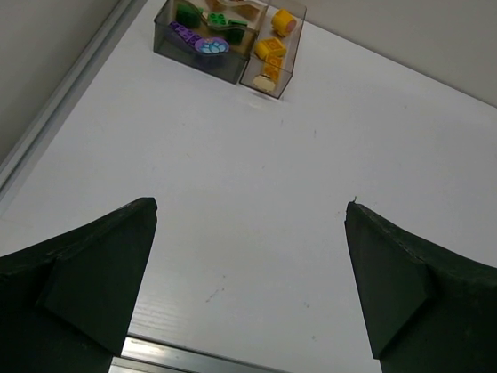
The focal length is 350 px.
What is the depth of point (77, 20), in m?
0.531
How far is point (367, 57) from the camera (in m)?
0.806
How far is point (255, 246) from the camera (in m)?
0.483
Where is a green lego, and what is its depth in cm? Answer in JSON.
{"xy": [188, 14], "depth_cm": 61.1}
